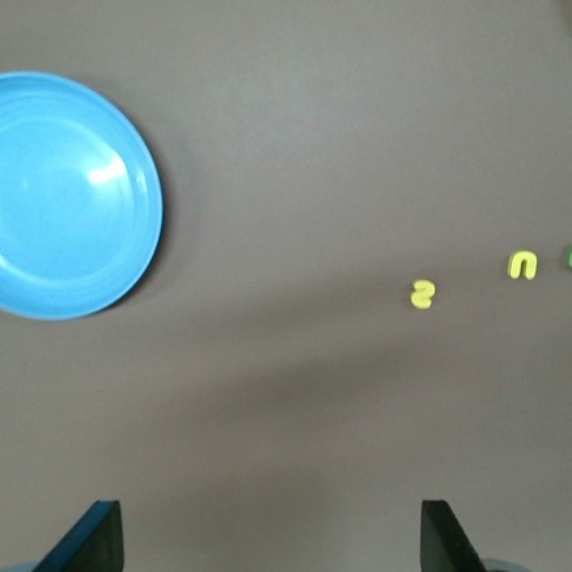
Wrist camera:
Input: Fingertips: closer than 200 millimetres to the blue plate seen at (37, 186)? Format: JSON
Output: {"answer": false}
